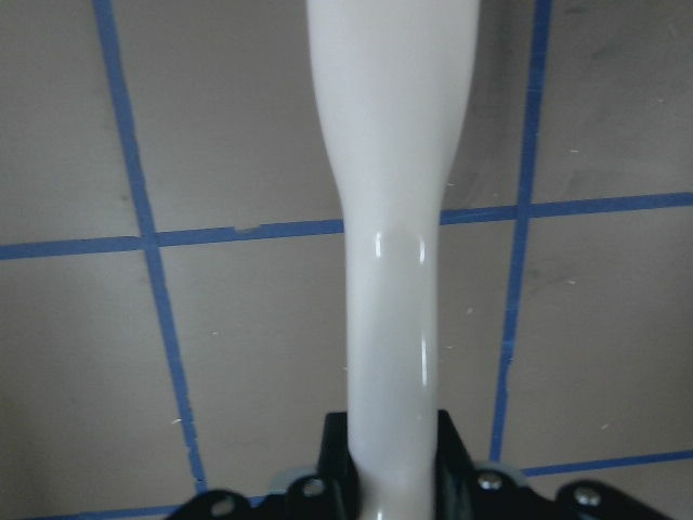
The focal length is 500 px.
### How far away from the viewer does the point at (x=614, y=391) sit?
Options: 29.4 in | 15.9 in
15.9 in

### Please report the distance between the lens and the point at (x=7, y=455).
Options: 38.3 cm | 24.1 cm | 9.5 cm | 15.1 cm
38.3 cm

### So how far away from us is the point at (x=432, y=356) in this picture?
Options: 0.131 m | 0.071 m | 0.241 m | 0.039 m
0.131 m

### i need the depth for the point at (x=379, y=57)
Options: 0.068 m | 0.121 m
0.121 m

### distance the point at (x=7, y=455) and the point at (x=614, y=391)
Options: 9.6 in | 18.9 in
18.9 in

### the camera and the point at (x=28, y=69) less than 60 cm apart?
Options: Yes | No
Yes

